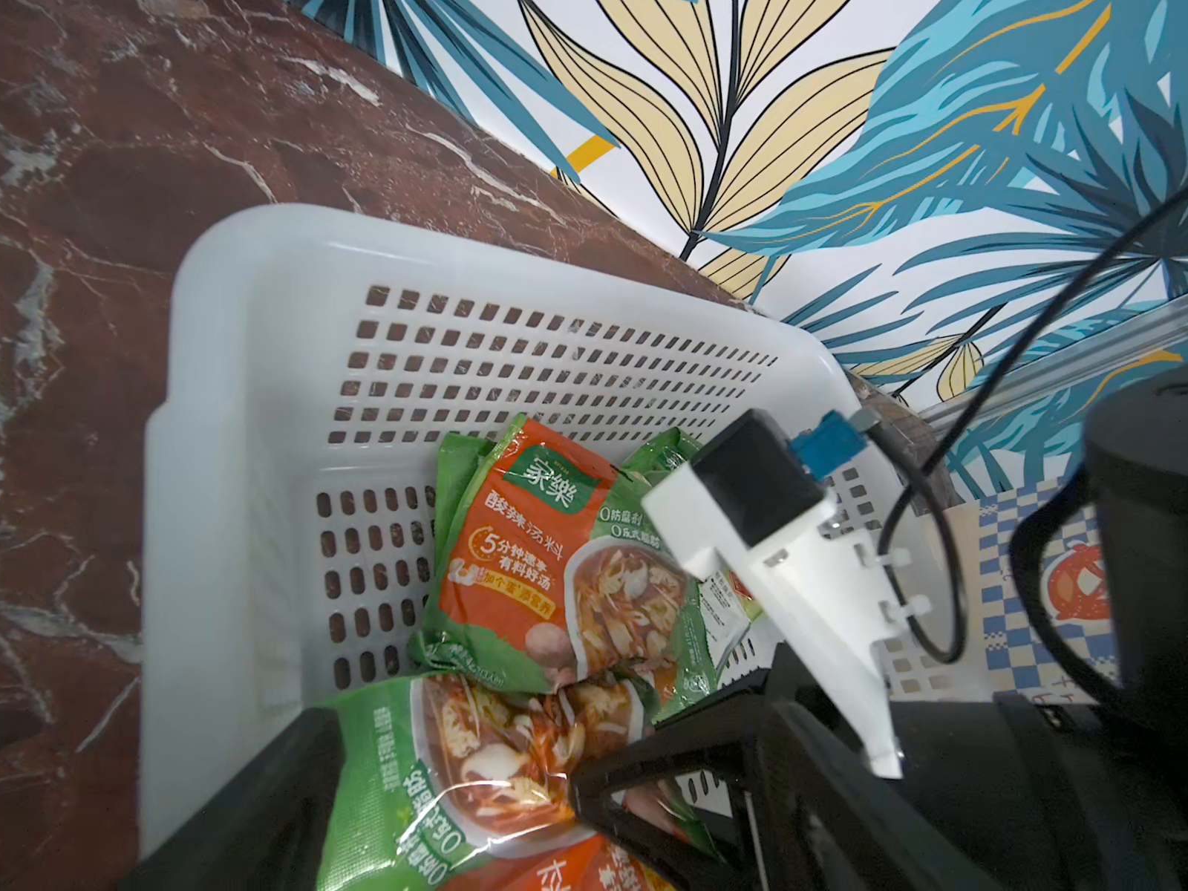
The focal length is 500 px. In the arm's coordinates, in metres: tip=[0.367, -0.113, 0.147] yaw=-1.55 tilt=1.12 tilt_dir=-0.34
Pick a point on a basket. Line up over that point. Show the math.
Basket: at (360, 335)
Going straight down, the gripper lands at: (378, 740)
Offset right in the image: about -0.040 m
Offset up in the image: about 0.114 m
Image right, in the arm's axes = (cos(yaw), sin(yaw)) = (cos(-1.55), sin(-1.55)) = (0.021, -1.000)
Image up, in the arm's axes = (-sin(yaw), cos(yaw)) = (1.000, 0.021)
Move = offset right * image right + offset up * image up = -0.040 * (0.021, -1.000) + 0.114 * (1.000, 0.021) = (0.113, 0.042) m
Target = tip + move = (0.367, -0.113) + (0.113, 0.042) = (0.480, -0.071) m
Length of the move = sqrt(0.113^2 + 0.042^2) = 0.121 m
Lined up to begin with (within 0.02 m)? 0.121 >= 0.02, so no
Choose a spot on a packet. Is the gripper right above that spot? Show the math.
Packet: at (563, 595)
Going straight down, the gripper lands at: (378, 740)
Offset right in the image: about 0.067 m
Offset up in the image: about 0.051 m
Image right, in the arm's axes = (cos(yaw), sin(yaw)) = (cos(-1.55), sin(-1.55)) = (0.021, -1.000)
Image up, in the arm's axes = (-sin(yaw), cos(yaw)) = (1.000, 0.021)
Move = offset right * image right + offset up * image up = 0.067 * (0.021, -1.000) + 0.051 * (1.000, 0.021) = (0.052, -0.066) m
Target = tip + move = (0.367, -0.113) + (0.052, -0.066) = (0.419, -0.179) m
Length of the move = sqrt(0.052^2 + (-0.066)^2) = 0.084 m
Lined up (within 0.02 m)? 0.084 >= 0.02, so no
